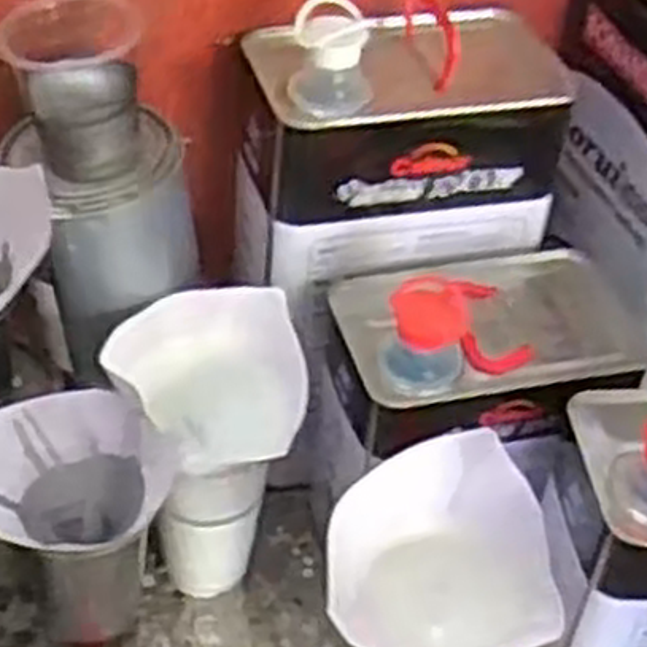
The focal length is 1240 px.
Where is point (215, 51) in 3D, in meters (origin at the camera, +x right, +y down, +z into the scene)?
(-0.065, -0.161, 0.746)

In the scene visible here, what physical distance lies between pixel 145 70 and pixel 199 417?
20.6 centimetres

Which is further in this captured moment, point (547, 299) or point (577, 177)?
point (577, 177)

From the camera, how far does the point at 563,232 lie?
846 mm

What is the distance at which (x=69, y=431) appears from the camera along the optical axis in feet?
2.270

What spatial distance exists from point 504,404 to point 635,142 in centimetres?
18.1

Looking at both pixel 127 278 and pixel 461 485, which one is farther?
pixel 127 278

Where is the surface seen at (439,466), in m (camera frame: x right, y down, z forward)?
(0.059, 0.074, 0.643)

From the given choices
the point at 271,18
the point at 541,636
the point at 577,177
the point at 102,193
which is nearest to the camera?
the point at 541,636

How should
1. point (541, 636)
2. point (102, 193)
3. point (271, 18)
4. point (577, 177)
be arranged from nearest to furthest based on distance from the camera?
point (541, 636), point (102, 193), point (271, 18), point (577, 177)

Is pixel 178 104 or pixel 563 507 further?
pixel 178 104

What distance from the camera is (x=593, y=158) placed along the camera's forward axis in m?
0.798

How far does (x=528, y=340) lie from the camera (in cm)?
72.3

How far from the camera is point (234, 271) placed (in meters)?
0.823

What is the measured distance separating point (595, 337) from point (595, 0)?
0.682 feet

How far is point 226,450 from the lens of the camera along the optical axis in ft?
2.422

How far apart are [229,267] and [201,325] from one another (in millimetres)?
86

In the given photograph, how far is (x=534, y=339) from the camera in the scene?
2.373 ft

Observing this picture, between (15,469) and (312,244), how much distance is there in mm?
215

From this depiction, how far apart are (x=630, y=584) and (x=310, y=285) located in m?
0.246

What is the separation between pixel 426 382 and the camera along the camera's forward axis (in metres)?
0.687

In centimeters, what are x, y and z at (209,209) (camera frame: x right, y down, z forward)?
(-7.4, -7.3, 79.5)

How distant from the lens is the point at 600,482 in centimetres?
64.7
